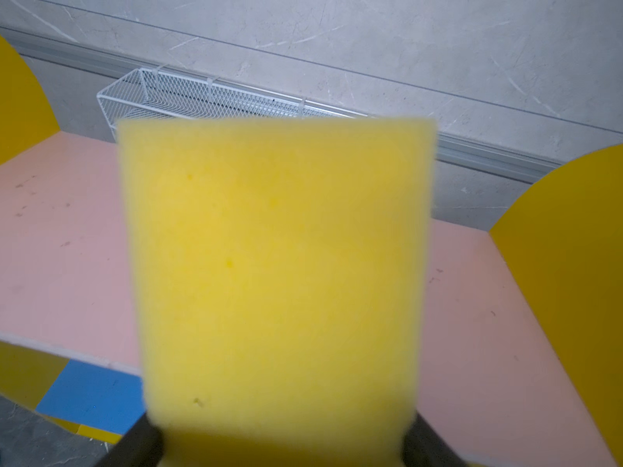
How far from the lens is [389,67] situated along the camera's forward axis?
393 mm

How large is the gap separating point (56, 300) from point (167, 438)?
0.153 m

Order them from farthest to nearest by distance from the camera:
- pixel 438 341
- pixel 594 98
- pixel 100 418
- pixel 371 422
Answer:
pixel 594 98
pixel 100 418
pixel 438 341
pixel 371 422

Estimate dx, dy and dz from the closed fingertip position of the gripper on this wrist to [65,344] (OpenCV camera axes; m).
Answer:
(-0.132, 0.009, 0.042)

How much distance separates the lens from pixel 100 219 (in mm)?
200

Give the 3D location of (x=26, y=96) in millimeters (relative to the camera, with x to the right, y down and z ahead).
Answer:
(-271, -122, 222)

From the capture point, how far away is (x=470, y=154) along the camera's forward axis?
0.442m

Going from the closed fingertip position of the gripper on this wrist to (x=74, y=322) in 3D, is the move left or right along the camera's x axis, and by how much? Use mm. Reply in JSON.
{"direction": "left", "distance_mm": 134}

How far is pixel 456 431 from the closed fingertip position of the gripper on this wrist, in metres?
0.125

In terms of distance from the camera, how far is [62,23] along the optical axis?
0.406 meters

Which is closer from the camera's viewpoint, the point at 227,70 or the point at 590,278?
the point at 590,278

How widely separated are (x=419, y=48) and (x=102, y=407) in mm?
620

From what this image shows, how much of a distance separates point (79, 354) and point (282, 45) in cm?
42.5

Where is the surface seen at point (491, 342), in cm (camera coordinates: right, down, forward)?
(13.0, 7.5, 20.6)

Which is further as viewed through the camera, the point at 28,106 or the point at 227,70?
the point at 227,70

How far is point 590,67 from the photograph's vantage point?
1.217 ft

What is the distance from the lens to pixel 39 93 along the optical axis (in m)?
0.234

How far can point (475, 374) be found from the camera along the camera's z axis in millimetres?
186

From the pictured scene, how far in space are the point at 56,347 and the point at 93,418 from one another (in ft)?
0.894

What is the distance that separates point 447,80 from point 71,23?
2.012 feet

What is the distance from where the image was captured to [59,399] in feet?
1.019

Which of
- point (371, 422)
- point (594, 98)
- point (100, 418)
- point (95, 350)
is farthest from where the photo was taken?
point (594, 98)

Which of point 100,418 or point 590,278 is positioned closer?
point 590,278

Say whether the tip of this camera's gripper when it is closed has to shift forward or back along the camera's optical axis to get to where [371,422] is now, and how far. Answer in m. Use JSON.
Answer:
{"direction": "back", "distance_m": 0.029}

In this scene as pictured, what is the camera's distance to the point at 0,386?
250 millimetres

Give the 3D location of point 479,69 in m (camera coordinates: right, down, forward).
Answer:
(0.226, -0.209, 0.382)

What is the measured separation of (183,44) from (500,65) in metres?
0.467
